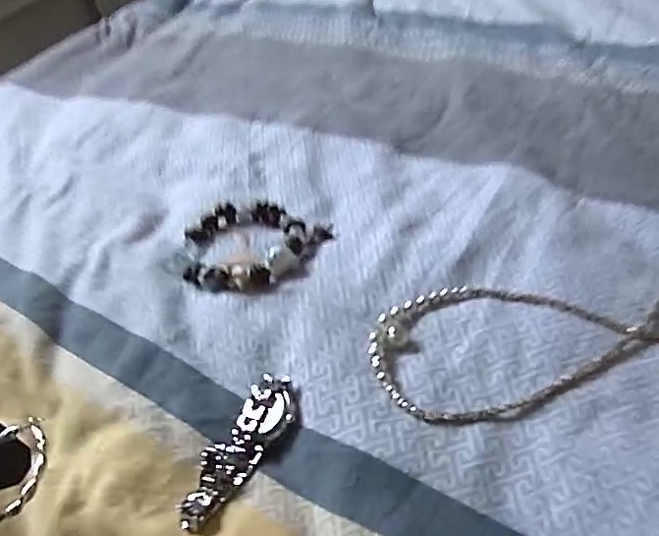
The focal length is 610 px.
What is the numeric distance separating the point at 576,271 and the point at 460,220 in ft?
0.20

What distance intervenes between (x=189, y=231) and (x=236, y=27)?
384 millimetres

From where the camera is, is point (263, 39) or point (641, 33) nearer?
point (641, 33)

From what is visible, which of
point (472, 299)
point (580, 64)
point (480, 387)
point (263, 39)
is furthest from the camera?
point (263, 39)

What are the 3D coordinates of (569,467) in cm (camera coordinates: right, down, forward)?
(7.8, 6.1, 17.5)

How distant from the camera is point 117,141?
42.8 cm

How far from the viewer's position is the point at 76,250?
1.066 feet

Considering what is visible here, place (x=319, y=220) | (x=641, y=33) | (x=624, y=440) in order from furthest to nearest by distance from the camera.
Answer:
(x=641, y=33) → (x=319, y=220) → (x=624, y=440)

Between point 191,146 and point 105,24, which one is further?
point 105,24

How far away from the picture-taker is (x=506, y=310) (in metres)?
0.23

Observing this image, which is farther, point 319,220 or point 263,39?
point 263,39

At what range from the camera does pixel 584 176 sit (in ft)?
0.97

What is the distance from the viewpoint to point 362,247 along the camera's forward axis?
0.28 meters

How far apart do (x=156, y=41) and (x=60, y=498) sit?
1.820 feet

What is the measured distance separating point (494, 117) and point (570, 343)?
0.645 ft

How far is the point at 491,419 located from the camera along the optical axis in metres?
0.20

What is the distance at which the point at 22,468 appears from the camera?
0.18 m

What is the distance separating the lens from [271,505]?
192 mm

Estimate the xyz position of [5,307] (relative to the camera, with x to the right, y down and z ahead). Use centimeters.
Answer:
(-17.5, 1.2, 29.6)

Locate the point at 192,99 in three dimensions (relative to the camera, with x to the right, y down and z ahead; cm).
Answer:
(-10.6, -13.8, 46.3)

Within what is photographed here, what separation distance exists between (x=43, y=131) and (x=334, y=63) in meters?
0.25

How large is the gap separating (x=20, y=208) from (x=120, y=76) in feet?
0.73

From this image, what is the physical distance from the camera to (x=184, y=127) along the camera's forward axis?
42.5 cm
